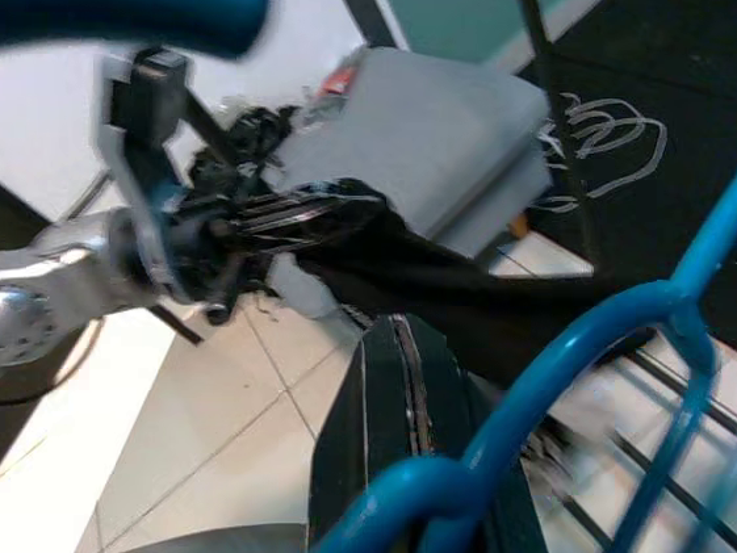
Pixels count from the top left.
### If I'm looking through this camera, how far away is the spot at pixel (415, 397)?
About 0.076 m.

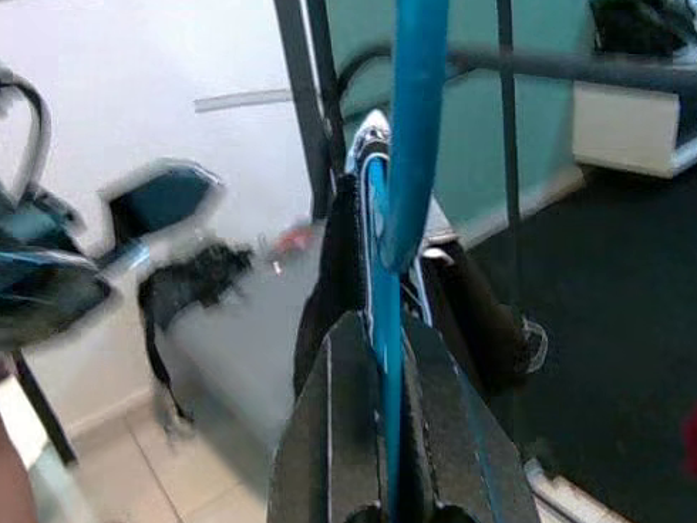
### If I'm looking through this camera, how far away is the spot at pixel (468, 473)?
About 0.069 m.

